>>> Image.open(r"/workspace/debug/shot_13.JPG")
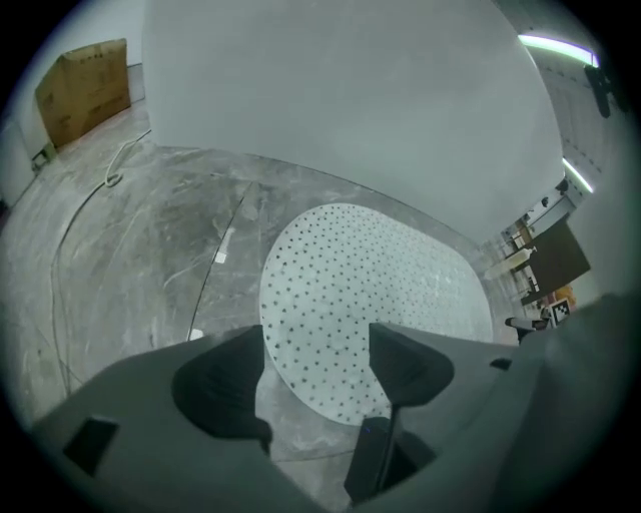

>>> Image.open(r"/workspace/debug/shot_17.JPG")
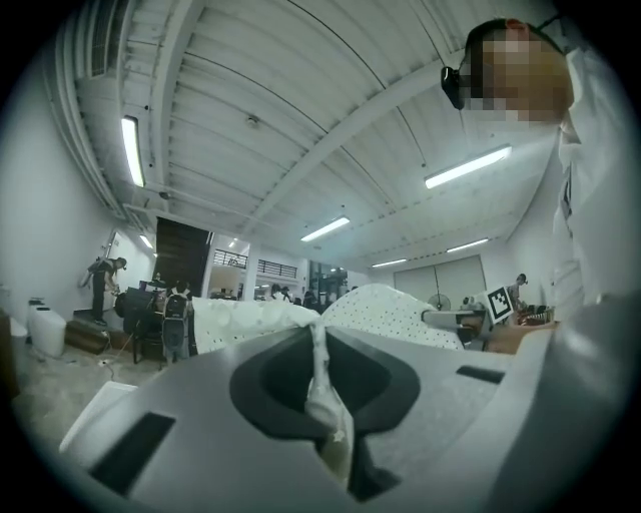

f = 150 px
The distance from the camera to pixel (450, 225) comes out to 297.7 centimetres.
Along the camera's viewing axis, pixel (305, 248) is 444.8 centimetres out.
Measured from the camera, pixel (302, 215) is 291.0 centimetres away.
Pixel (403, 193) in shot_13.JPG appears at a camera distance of 42.0 centimetres.
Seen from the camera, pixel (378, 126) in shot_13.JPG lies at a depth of 30.9 centimetres.
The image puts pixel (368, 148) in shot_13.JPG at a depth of 34.9 centimetres.
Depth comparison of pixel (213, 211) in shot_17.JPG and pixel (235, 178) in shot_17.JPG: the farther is pixel (213, 211) in shot_17.JPG.
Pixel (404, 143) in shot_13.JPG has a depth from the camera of 32.0 centimetres.
